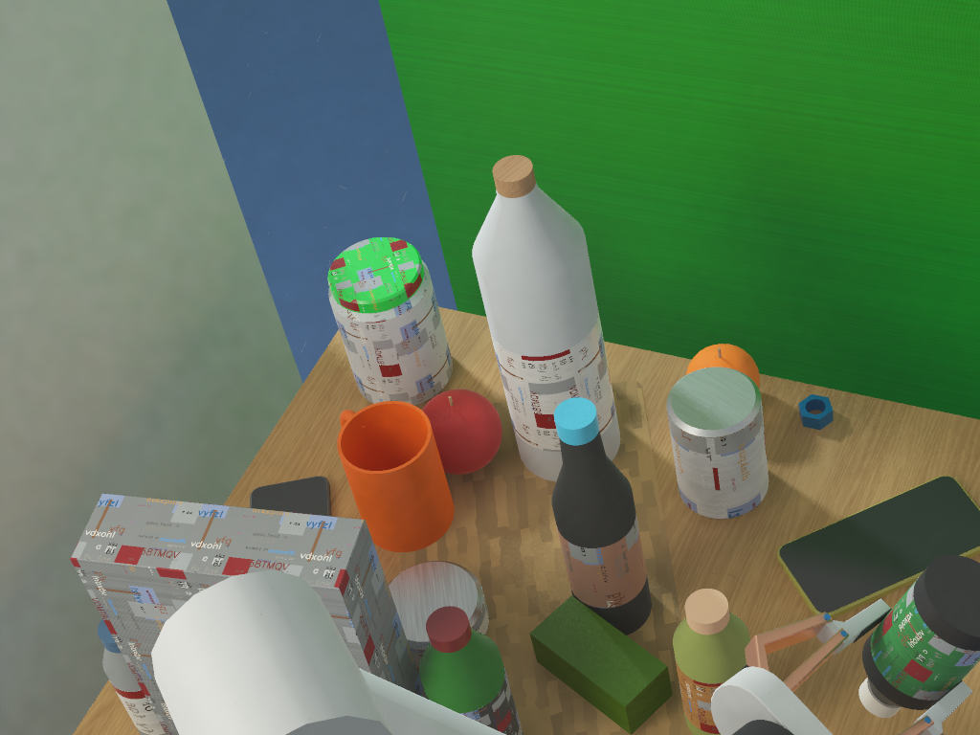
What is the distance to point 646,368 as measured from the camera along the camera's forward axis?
63.59 inches

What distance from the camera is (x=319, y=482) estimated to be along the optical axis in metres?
1.58

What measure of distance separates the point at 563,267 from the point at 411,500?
0.24m

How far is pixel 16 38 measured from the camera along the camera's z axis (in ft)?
4.64

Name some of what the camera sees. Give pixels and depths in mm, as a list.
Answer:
- block (601,664): 1364 mm
- bottle (707,655): 1273 mm

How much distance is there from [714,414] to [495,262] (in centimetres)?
21.0

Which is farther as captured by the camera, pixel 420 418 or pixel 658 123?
pixel 658 123

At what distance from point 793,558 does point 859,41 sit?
422mm

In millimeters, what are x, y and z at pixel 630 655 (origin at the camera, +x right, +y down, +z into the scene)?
(105, 215, 1366)

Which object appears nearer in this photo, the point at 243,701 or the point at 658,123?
the point at 243,701

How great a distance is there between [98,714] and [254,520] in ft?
1.08

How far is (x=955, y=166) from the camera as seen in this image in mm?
1538

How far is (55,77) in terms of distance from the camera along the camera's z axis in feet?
4.81

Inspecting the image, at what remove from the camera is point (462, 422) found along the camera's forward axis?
4.989 feet

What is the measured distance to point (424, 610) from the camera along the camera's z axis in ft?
4.69

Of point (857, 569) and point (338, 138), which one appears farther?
point (338, 138)

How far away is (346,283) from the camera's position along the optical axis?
5.099 feet

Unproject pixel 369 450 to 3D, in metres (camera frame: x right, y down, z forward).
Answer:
(-0.100, 0.069, 1.525)
